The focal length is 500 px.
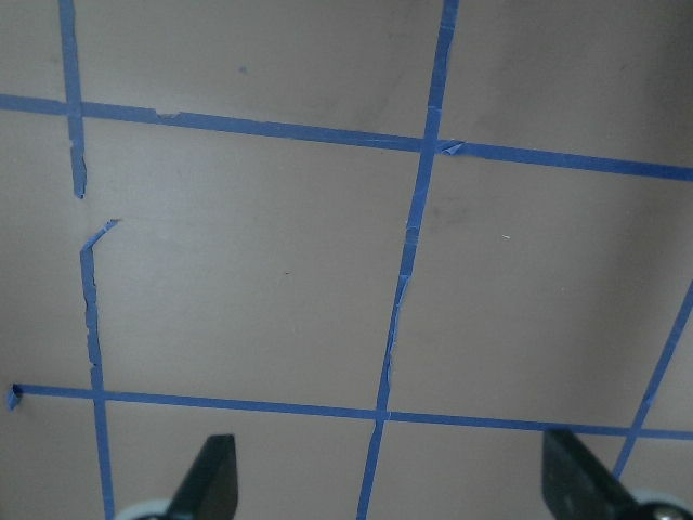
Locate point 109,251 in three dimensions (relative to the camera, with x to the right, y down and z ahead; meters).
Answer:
(-0.178, -0.007, 0.376)

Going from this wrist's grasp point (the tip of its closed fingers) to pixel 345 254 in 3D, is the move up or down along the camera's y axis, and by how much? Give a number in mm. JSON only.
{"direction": "up", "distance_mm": 64}

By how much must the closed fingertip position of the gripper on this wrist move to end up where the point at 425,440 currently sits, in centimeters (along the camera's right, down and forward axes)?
(5.8, 10.4, 29.5)

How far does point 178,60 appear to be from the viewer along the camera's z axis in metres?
0.326

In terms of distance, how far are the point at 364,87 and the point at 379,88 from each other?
10 millimetres

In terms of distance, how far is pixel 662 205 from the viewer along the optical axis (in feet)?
1.232

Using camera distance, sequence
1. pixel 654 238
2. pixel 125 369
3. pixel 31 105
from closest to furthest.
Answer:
pixel 31 105
pixel 654 238
pixel 125 369

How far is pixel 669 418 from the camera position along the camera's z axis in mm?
455

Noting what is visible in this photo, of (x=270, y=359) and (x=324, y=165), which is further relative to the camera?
(x=270, y=359)

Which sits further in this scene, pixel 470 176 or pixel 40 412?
pixel 40 412

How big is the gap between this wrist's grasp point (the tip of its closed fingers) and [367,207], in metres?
0.230

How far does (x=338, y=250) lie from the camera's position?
38.2 centimetres

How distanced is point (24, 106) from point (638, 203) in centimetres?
43.9

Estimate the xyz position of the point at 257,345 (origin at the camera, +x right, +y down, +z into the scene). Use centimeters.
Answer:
(-7.4, 6.8, 41.1)

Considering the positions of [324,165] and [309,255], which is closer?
[324,165]

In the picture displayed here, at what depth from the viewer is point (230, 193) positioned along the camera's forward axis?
0.362m

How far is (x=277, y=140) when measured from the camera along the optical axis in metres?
0.348

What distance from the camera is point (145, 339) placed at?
406 millimetres

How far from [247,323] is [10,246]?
183mm

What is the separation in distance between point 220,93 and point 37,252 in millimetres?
185

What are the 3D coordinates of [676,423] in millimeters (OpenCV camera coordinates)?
(300, 148, 457)

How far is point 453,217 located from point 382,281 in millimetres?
73

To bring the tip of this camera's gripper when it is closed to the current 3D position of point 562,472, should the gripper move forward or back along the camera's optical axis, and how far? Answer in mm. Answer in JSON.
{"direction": "back", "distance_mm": 30}

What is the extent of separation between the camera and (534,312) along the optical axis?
40.8cm

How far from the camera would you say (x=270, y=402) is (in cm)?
43.4

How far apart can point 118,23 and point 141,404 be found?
29.8cm

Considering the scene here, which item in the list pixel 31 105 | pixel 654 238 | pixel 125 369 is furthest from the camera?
pixel 125 369
